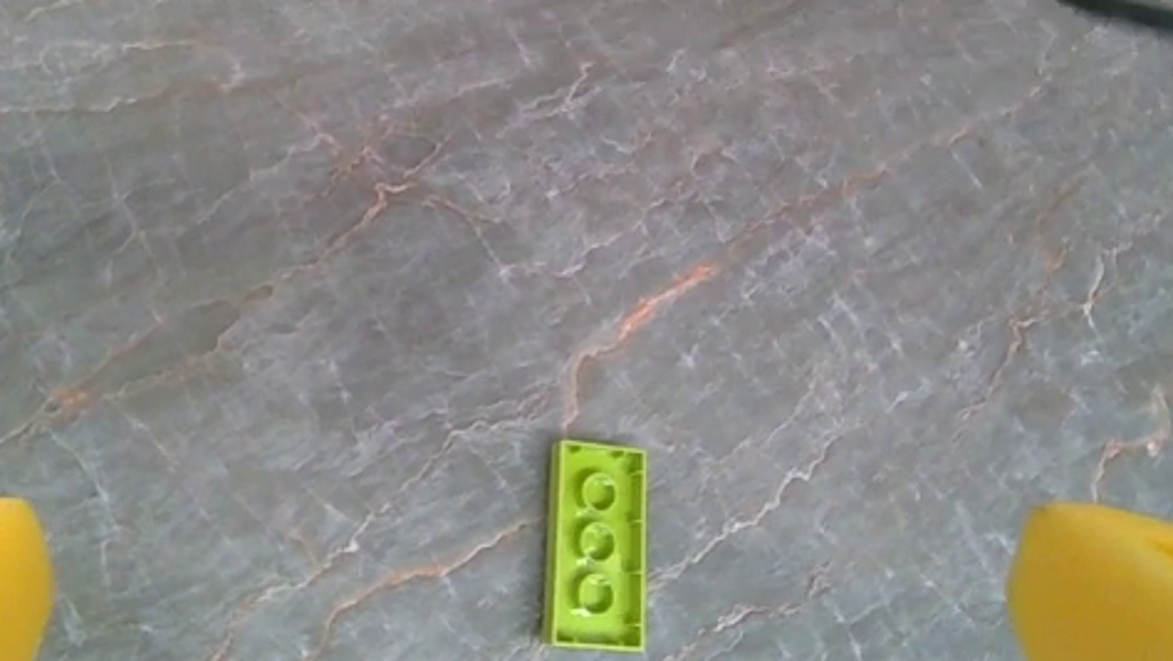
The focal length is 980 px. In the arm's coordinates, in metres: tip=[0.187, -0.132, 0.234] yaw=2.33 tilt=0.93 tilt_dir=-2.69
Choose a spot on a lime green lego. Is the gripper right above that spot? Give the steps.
Lime green lego: at (595, 587)
Going straight down, the gripper lands at: (254, 599)
Error right in the image ≈ 0.107 m
Error up in the image ≈ 0.003 m
Image right, in the arm's axes = (cos(yaw), sin(yaw)) = (cos(2.33), sin(2.33)) = (-0.688, 0.725)
Image up, in the arm's axes = (-sin(yaw), cos(yaw)) = (-0.725, -0.688)
Move = error right · image right + error up · image up = 0.107 · (-0.688, 0.725) + 0.003 · (-0.725, -0.688) = (-0.076, 0.076) m
Target = tip + move = (0.187, -0.132) + (-0.076, 0.076) = (0.111, -0.056) m
Length of the move = √((-0.076)² + 0.076²) = 0.107 m
Lined up (within 0.02 m)? 0.107 ≥ 0.02, so no
